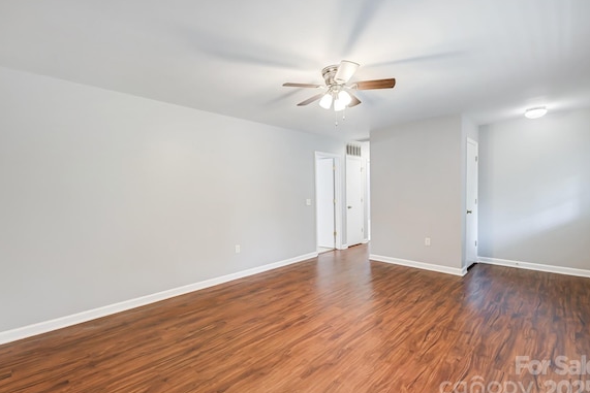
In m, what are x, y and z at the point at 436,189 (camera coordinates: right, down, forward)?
(2.27, -0.11, 4.61)

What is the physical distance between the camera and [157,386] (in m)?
2.00

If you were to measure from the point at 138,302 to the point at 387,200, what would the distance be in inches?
164

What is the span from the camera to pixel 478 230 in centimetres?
520

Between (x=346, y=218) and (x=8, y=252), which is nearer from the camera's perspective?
(x=8, y=252)

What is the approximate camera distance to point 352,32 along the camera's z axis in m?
2.03

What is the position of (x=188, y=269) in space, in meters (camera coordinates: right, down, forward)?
(-1.44, 0.99, 3.84)

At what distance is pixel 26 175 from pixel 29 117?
562 mm

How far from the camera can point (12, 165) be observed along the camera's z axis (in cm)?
260

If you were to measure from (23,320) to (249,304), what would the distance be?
2.16 meters

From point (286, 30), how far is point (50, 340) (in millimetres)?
3392

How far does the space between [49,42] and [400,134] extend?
15.4 ft

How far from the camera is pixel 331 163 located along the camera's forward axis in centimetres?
636

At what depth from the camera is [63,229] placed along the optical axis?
9.40ft

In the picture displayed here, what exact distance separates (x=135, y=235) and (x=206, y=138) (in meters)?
1.59

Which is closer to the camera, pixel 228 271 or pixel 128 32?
pixel 128 32

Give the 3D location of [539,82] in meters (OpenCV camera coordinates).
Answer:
(2.59, -1.21, 3.06)

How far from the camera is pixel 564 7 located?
5.95 feet

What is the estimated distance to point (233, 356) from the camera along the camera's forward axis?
2.36 meters

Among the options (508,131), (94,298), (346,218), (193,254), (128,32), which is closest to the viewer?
(128,32)

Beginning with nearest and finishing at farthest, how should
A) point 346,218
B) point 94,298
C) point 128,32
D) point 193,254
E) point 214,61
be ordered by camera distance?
point 128,32, point 214,61, point 94,298, point 193,254, point 346,218

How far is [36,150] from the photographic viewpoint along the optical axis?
8.94 feet

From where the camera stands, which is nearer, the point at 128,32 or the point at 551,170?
the point at 128,32
